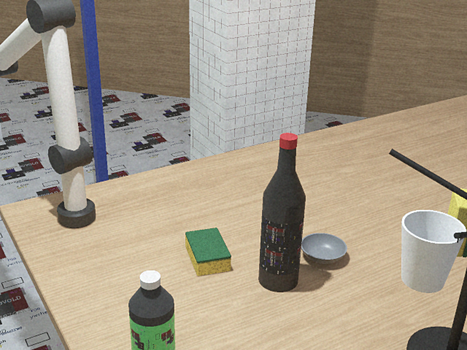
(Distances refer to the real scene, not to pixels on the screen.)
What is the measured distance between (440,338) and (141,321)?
499 millimetres

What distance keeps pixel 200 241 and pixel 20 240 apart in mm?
376

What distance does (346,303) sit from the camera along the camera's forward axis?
112.9 cm

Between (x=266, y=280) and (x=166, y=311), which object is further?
(x=266, y=280)

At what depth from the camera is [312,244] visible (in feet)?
4.183

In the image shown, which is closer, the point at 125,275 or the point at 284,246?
the point at 284,246

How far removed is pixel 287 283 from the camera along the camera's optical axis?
114.5cm

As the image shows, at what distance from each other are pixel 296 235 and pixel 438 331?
0.288 m

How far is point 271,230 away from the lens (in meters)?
1.095

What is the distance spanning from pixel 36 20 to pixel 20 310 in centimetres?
127.0

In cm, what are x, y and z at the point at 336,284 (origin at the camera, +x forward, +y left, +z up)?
(117.7, -19.4, -20.8)

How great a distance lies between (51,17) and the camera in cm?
112.3

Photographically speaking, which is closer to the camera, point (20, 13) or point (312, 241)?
point (312, 241)

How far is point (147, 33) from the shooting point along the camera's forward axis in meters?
3.735

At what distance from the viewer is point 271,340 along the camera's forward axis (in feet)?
3.411

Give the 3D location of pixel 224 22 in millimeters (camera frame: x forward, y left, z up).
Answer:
(1912, 28, 469)

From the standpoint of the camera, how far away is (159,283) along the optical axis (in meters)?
0.919

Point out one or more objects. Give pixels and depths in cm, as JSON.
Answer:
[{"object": "bottle", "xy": [152, 315], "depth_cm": 91.4}, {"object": "sponge", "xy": [208, 251], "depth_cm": 119.7}]
